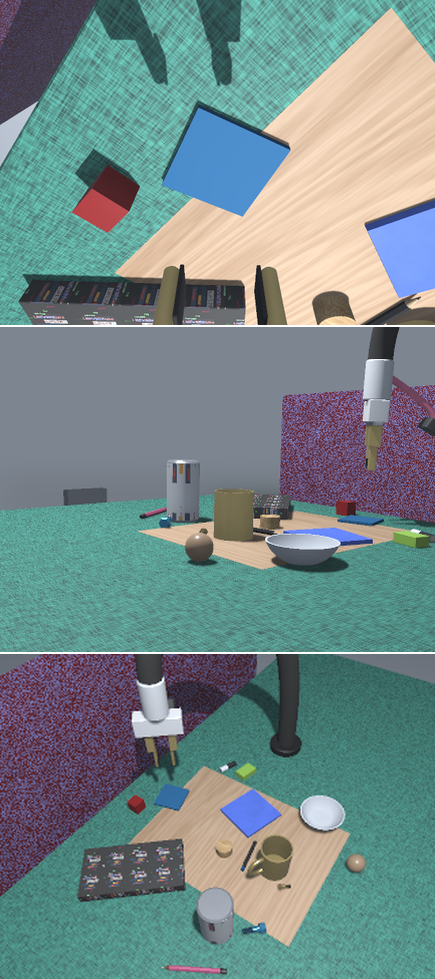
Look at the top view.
the cylinder @ (333, 312) to pixel (329, 199) straight line ... 5.3 inches
depth separation the block @ (107, 199) to pixel (357, 240) ... 2.2 inches
front-most of the tile @ (223, 162), the cylinder @ (333, 312) ... The tile
camera depth of the pencil @ (394, 312) ... 12.0 inches
